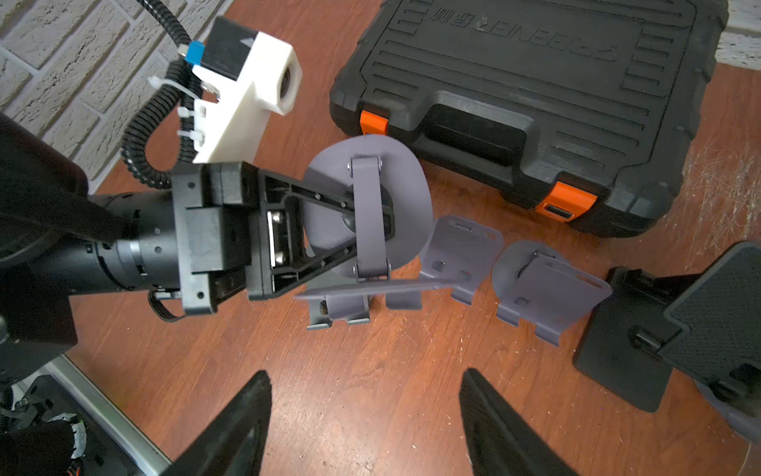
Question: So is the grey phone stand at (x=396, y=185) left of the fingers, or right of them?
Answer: right

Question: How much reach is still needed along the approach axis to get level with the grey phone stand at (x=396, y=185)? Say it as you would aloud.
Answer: ten centimetres

